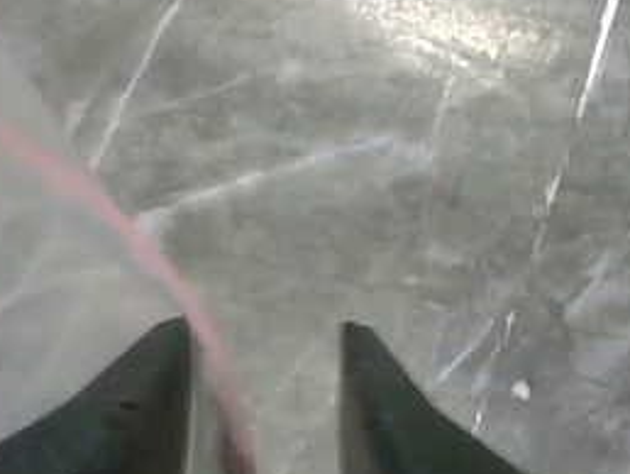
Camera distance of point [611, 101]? 255mm
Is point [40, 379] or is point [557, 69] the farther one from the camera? point [40, 379]
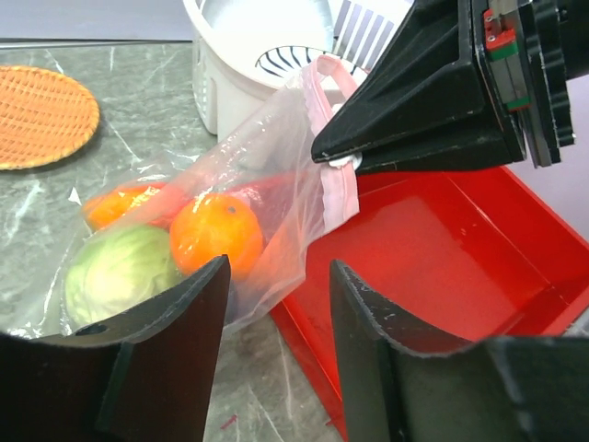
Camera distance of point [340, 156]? 163mm
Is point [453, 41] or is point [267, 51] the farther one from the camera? point [267, 51]
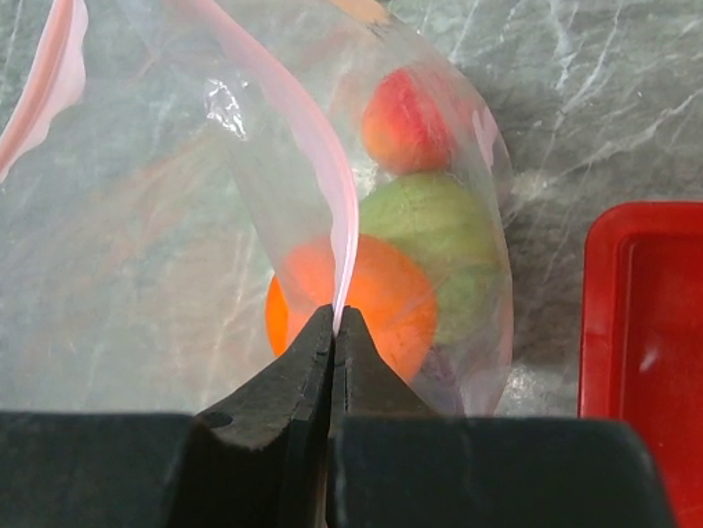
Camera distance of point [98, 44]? 519mm
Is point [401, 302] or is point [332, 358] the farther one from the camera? point [401, 302]
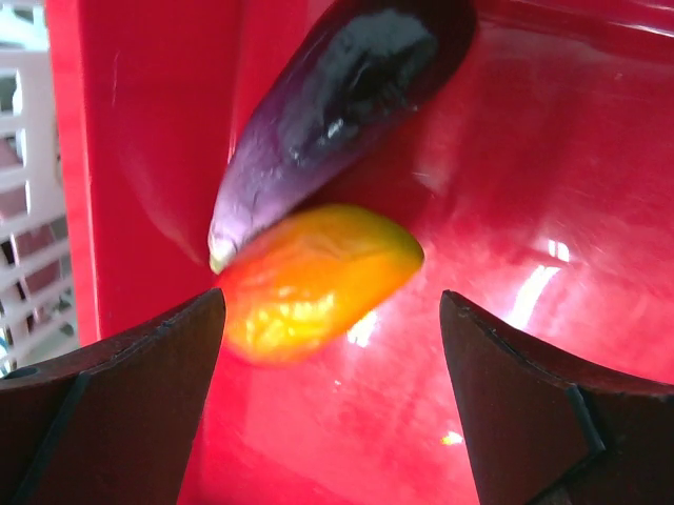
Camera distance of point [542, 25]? 141mm
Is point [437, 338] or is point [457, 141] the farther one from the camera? point [437, 338]
